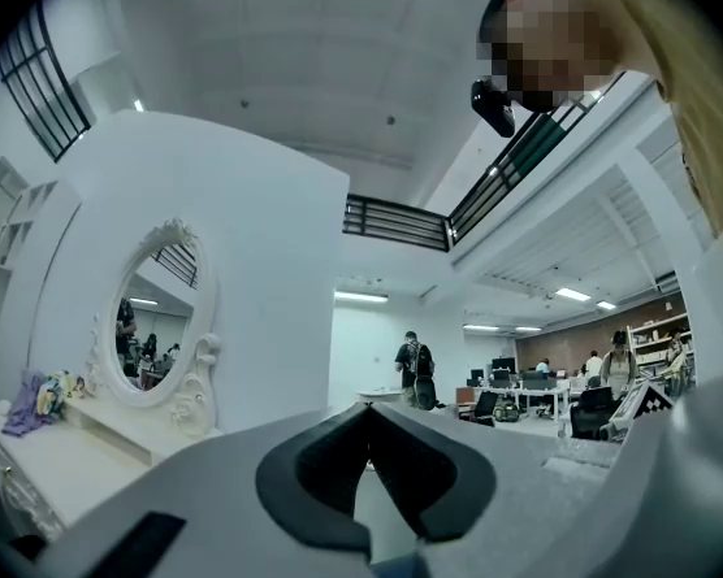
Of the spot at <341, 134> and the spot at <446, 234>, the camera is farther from the spot at <341, 134>.
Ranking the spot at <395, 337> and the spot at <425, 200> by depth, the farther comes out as the spot at <425, 200>.
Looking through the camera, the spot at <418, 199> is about 4.96 m away.
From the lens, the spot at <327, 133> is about 4.17 m away.
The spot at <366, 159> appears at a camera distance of 4.76 m.
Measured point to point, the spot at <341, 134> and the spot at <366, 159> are 0.90 m apart.
